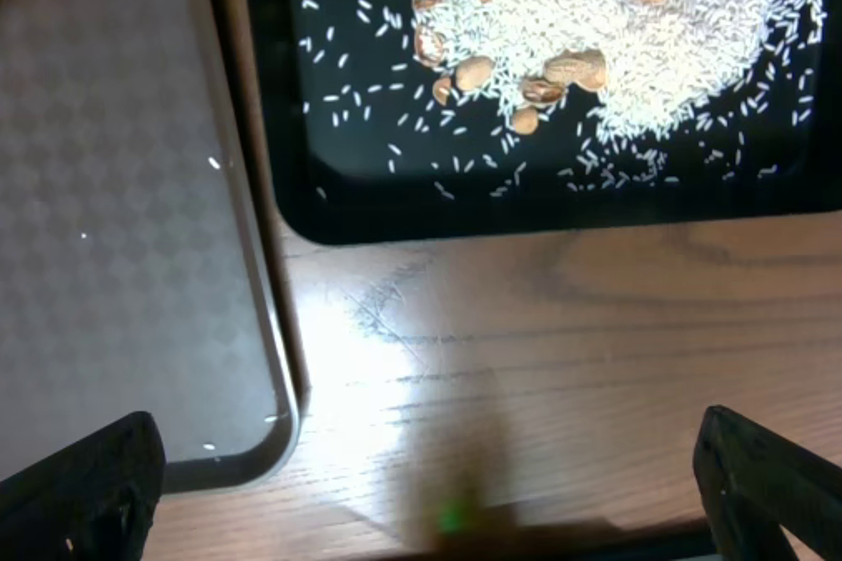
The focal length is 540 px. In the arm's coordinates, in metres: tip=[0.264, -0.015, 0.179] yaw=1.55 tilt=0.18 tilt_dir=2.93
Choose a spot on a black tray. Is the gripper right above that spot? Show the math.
Black tray: pixel (376, 205)
Spot straight below the gripper: (408, 251)
Offset right in the image ≈ -0.015 m
Offset up in the image ≈ 0.016 m
Image right, in the arm's axes = (cos(yaw), sin(yaw)) = (cos(1.55), sin(1.55)) = (0.021, 1.000)
Image up, in the arm's axes = (-sin(yaw), cos(yaw)) = (-1.000, 0.021)
Move = offset right * image right + offset up * image up = -0.015 * (0.021, 1.000) + 0.016 * (-1.000, 0.021) = (-0.016, -0.015) m
Target = tip + move = (0.264, -0.015) + (-0.016, -0.015) = (0.248, -0.030) m
Length of the move = sqrt((-0.016)^2 + (-0.015)^2) = 0.022 m
Lined up (within 0.02 m)? 0.022 >= 0.02, so no
